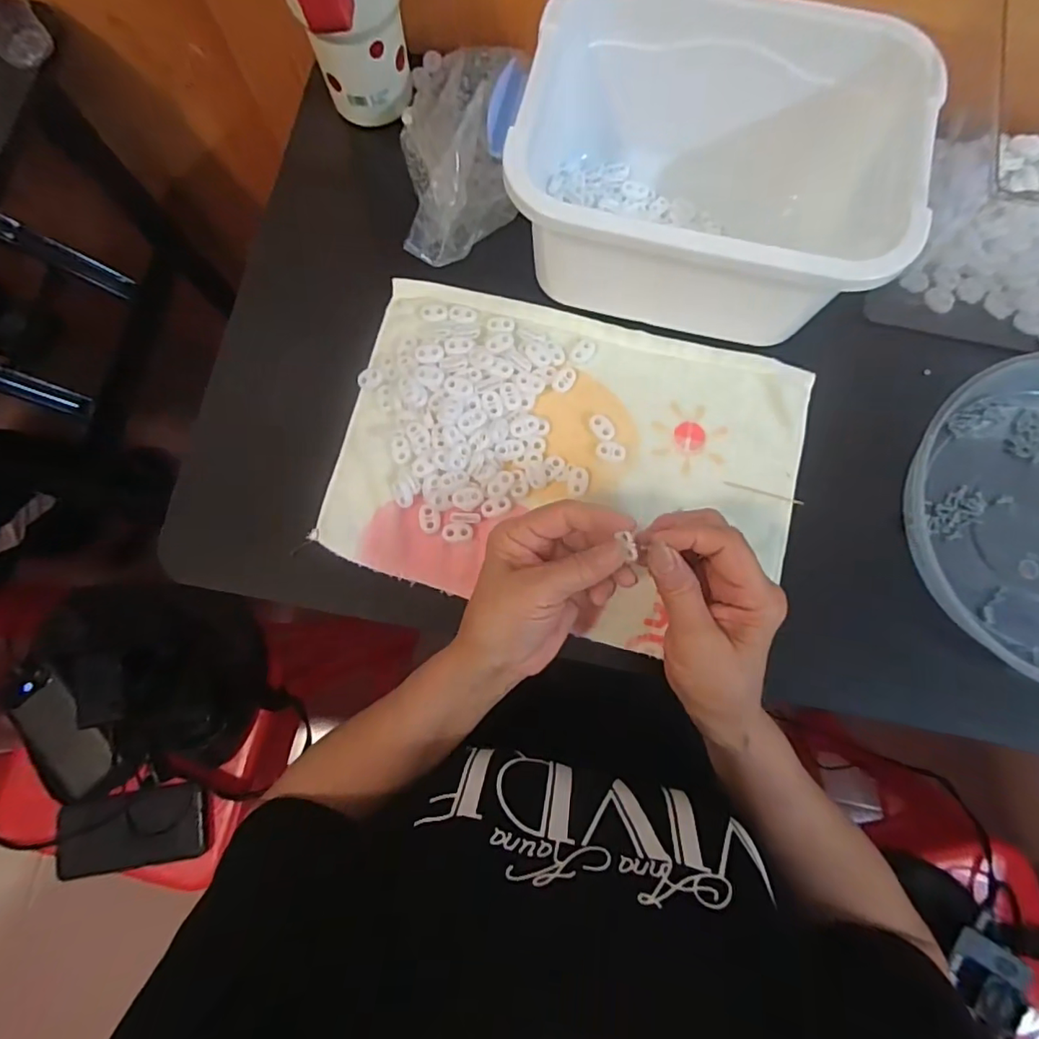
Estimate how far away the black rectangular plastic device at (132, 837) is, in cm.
61.9
